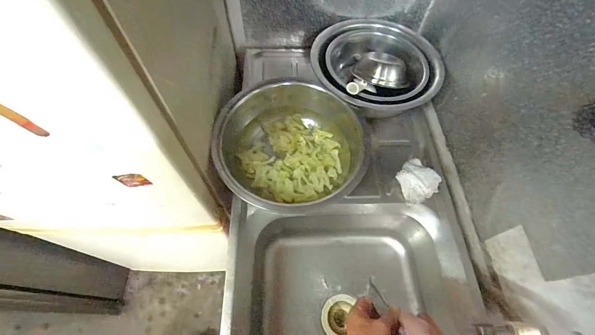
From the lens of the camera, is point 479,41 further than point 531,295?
Yes

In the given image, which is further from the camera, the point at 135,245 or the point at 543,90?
the point at 135,245

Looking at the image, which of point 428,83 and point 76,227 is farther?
point 76,227

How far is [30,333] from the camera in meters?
1.12

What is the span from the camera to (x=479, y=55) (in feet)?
1.93

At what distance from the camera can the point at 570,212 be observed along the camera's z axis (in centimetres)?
38.6

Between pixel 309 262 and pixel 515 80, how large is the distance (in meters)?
0.60

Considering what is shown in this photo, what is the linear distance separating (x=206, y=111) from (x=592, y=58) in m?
0.62

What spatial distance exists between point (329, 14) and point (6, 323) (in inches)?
67.90

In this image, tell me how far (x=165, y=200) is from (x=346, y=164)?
72.8 cm

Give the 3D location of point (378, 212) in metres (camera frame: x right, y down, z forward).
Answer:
(0.222, 0.122, 0.758)

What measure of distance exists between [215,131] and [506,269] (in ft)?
2.09

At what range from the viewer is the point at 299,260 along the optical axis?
0.74 m

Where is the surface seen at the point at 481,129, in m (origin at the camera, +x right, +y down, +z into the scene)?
(0.383, -0.080, 0.576)

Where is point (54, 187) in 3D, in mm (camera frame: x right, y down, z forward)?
(-605, 49, 692)

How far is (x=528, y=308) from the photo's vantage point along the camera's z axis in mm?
472

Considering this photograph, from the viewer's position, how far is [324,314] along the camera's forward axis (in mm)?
693

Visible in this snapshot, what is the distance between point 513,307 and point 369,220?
0.34m

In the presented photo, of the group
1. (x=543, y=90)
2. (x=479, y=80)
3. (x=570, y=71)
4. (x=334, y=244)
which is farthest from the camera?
(x=334, y=244)

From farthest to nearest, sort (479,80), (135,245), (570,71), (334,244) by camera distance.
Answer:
(135,245), (334,244), (479,80), (570,71)

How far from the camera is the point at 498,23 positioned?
53.2 centimetres

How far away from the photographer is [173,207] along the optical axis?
1.07 m

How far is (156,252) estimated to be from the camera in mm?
1055
